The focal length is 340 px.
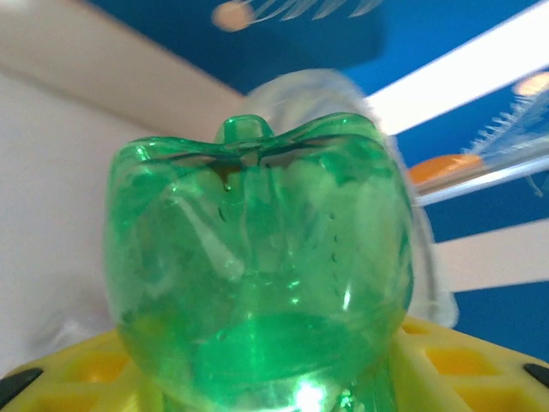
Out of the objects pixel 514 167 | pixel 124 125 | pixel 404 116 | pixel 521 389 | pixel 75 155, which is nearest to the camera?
pixel 521 389

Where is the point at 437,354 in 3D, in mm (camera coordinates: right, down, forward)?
(33, 31, 68)

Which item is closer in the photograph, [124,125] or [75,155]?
[75,155]

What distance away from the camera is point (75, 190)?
389mm

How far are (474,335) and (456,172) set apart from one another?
0.345m

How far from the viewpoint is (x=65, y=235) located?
0.366m

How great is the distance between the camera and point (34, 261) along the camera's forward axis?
0.338 metres

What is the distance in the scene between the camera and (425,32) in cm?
38.4

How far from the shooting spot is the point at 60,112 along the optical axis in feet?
1.330

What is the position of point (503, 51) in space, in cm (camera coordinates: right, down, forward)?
(28.8, -19.4, 42.0)

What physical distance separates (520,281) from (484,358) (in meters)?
0.746

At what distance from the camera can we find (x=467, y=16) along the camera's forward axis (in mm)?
368

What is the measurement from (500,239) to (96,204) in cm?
74.5

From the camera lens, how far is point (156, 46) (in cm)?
37.6

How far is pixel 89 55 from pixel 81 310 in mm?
282

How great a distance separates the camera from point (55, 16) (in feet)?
1.089

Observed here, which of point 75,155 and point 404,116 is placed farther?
point 404,116
